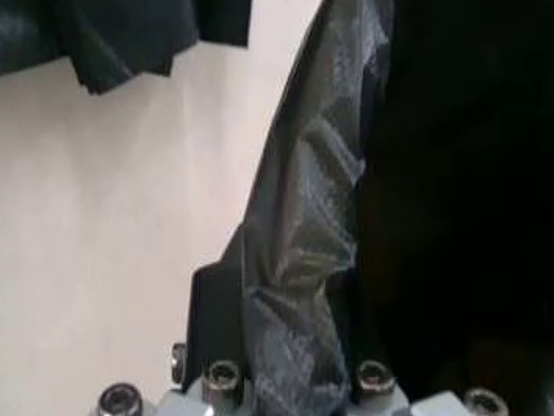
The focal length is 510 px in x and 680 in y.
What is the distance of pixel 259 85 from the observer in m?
0.469

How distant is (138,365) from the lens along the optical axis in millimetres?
473

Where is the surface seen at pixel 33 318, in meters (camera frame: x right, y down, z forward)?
(-0.204, 0.069, 0.401)

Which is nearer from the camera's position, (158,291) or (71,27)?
(71,27)

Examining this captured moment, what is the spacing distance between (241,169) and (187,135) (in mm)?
63

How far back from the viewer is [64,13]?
1.043ft

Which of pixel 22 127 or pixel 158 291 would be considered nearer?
pixel 22 127

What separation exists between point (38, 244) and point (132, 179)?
0.087 metres

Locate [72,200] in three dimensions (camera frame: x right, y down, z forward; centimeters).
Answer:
(-16.6, -0.4, 39.8)

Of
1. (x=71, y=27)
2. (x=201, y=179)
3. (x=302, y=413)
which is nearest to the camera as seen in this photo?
(x=302, y=413)

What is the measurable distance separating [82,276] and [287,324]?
36.4 cm

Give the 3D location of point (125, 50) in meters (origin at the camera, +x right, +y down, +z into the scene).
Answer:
(-0.103, -0.080, 0.342)

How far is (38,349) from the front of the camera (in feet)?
1.346

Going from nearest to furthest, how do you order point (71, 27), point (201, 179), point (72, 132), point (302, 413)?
point (302, 413) < point (71, 27) < point (72, 132) < point (201, 179)

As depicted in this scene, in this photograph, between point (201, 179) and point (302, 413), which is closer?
point (302, 413)

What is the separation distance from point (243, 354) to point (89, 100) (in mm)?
331

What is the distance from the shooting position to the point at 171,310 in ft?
1.570

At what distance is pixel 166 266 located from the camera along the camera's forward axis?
46.4 cm

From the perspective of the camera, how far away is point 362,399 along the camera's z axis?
94mm

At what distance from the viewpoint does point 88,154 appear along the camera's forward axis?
1.304 ft

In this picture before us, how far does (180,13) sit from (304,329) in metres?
0.303

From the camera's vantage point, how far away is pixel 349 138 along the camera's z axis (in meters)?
0.105
